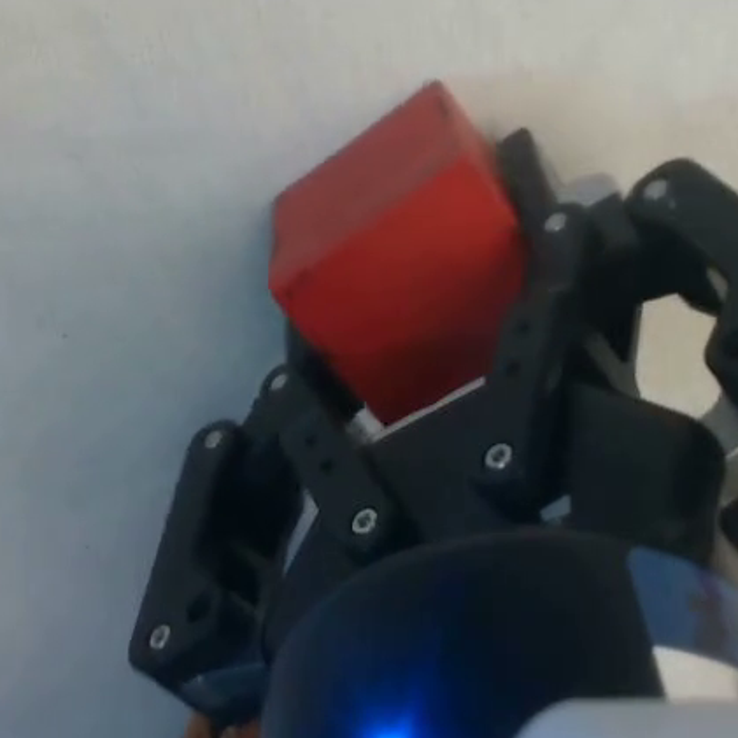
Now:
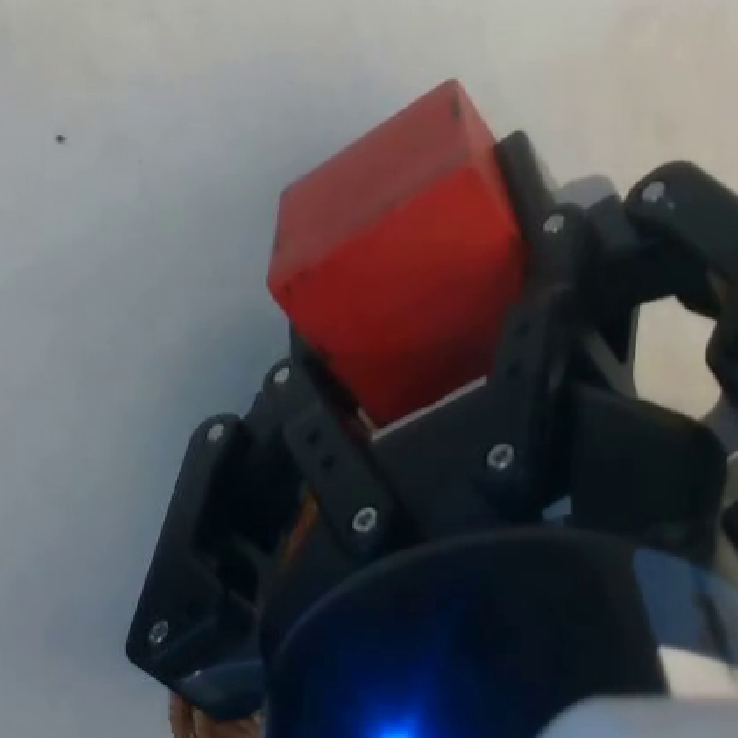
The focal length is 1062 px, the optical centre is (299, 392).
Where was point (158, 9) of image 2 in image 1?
[83, 152]
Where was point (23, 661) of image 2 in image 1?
out of view
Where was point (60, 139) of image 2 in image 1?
out of view
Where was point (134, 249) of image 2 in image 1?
[56, 429]
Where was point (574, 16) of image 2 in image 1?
[608, 160]
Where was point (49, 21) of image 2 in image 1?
out of view
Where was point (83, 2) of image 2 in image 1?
out of view
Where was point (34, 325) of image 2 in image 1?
out of view
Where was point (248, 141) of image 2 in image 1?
[200, 304]
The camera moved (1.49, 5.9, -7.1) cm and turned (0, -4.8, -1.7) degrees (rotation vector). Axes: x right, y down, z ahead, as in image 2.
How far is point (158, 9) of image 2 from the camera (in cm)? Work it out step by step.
Same point in image 1: (83, 152)
Lens distortion: small
With the camera's turn undone = (83, 152) rotated by (0, 4.8, 1.7) degrees = (181, 150)
Parallax in y = 150 - 9 = 141 px
Pixels from centre = 150 - 392 = -242 px
Depth = (focal length * move down - pixels from centre * move ahead) / parallax = (1062 * 5.9 - (-242) * (-7.1)) / 141 = (6265.8 - 1718.2) / 141 = 4547.6 / 141 = 32.3 cm
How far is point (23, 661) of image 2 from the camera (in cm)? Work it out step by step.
Same point in image 1: out of view, so can't triangulate
Depth ≈ 49.4 cm
